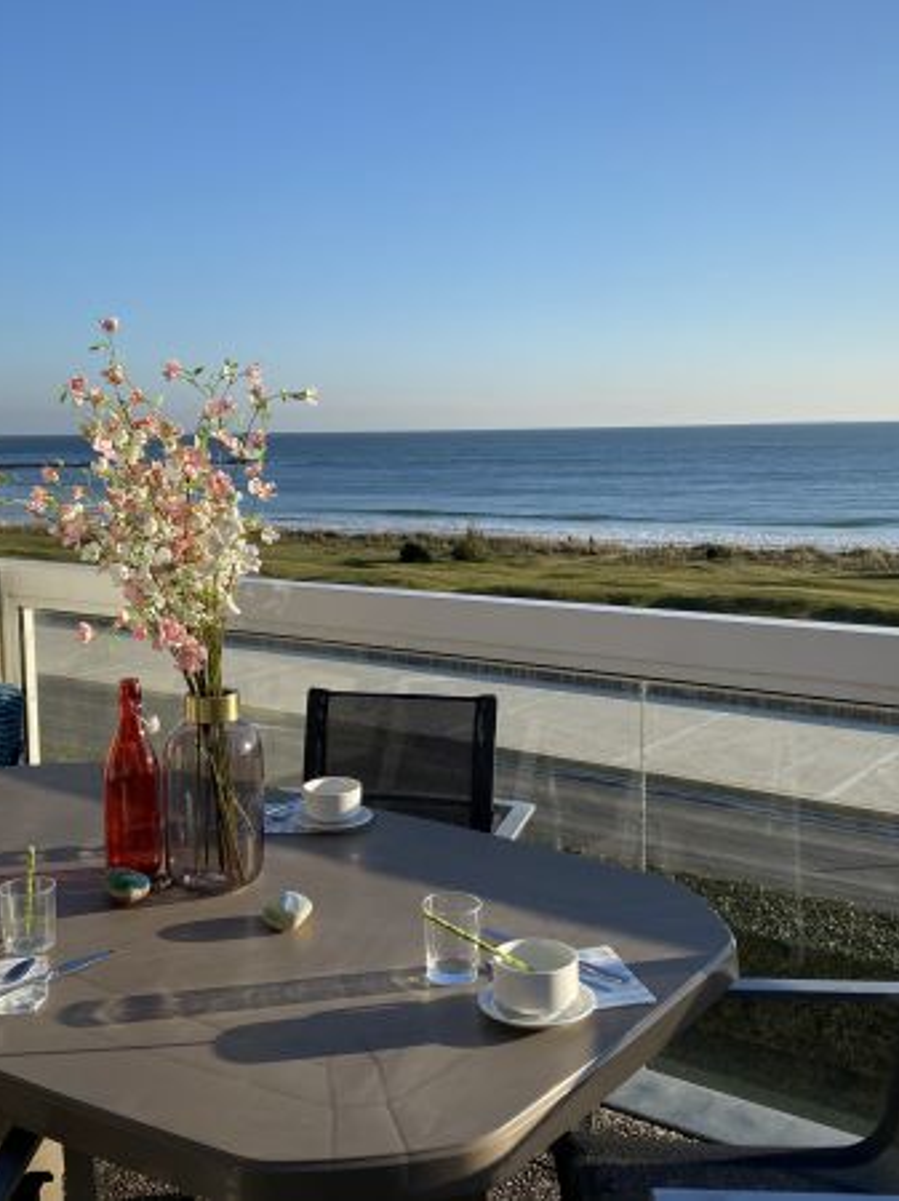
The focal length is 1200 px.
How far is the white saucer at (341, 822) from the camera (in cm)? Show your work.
Edges: (295, 823), (374, 816)
Actual size ≈ 14.1 cm
Size in the image = √((374 − 295)² + (823 − 816)²) = 79 px
Depth = focal length × actual size / size in the image = 1200 × 14.1 / 79 = 214.2 cm
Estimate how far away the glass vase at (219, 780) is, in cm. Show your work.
Edges: (210, 696), (218, 893)
Actual size ≈ 29.6 cm
Size in the image = √((218 − 210)² + (893 − 696)²) = 197 px
Depth = focal length × actual size / size in the image = 1200 × 29.6 / 197 = 180.3 cm
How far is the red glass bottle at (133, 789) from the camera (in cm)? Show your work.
Edges: (124, 677), (134, 872)
Actual size ≈ 30.7 cm
Size in the image = √((134 − 124)² + (872 − 677)²) = 195 px
Depth = focal length × actual size / size in the image = 1200 × 30.7 / 195 = 188.9 cm
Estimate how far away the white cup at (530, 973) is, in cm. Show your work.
Edges: (490, 981), (581, 981)
Actual size ≈ 10.4 cm
Size in the image = 581 − 490 = 91 px
Depth = focal length × actual size / size in the image = 1200 × 10.4 / 91 = 137.1 cm
